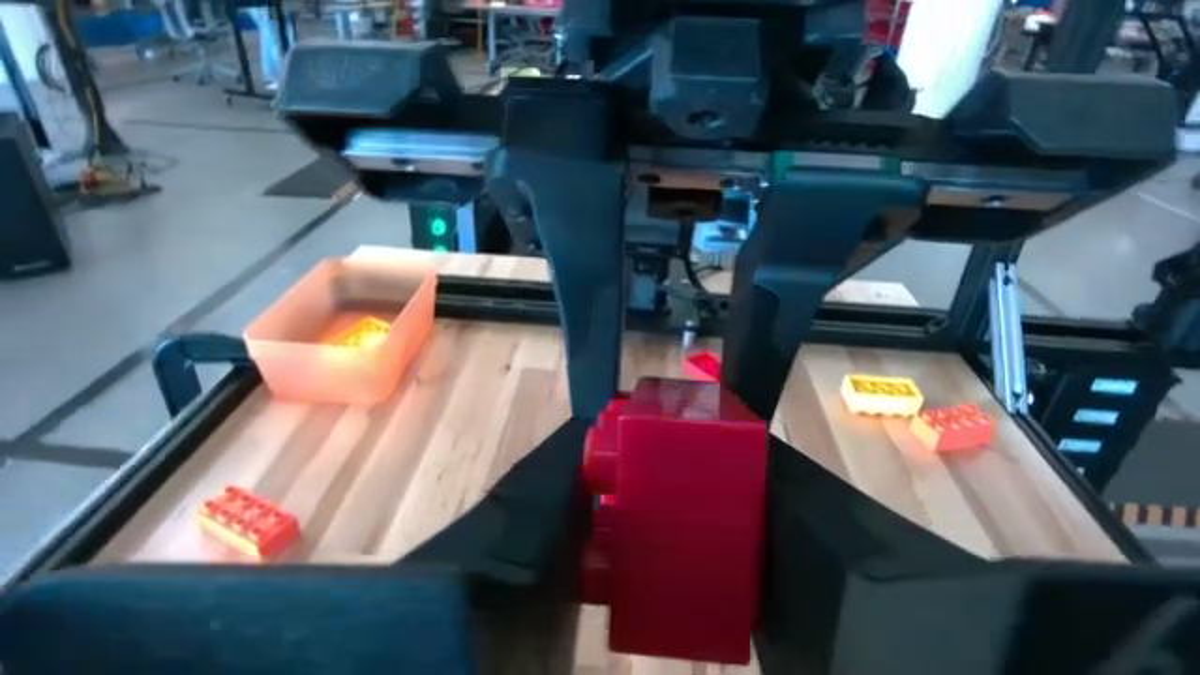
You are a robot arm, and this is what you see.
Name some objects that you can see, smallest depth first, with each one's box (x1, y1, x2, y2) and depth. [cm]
- orange toy brick: [199, 486, 300, 561], 40.7 cm
- orange plastic bin: [244, 257, 437, 407], 62.0 cm
- office chair: [154, 0, 240, 86], 564.0 cm

